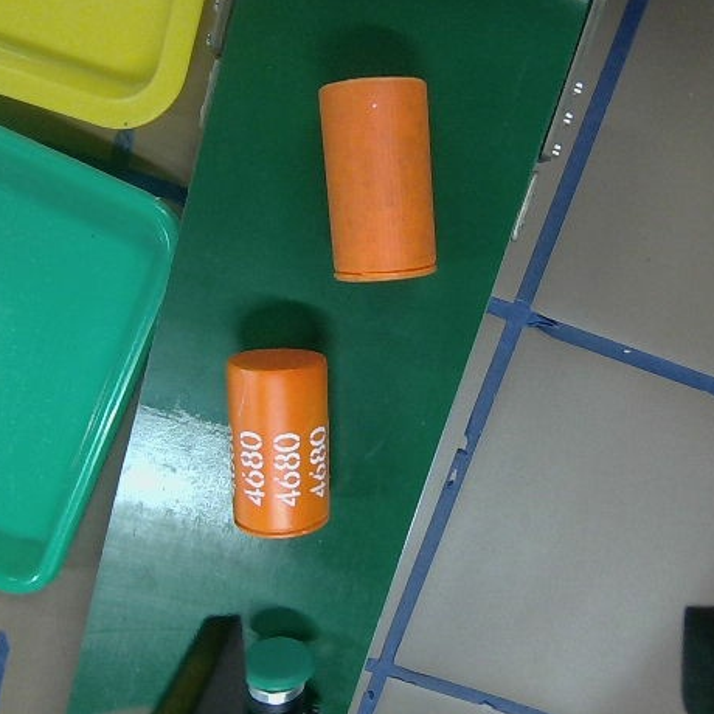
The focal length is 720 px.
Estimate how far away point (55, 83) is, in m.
0.360
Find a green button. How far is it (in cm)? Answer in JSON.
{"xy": [280, 662], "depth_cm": 36.9}
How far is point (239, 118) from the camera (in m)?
0.326
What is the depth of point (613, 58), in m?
0.386
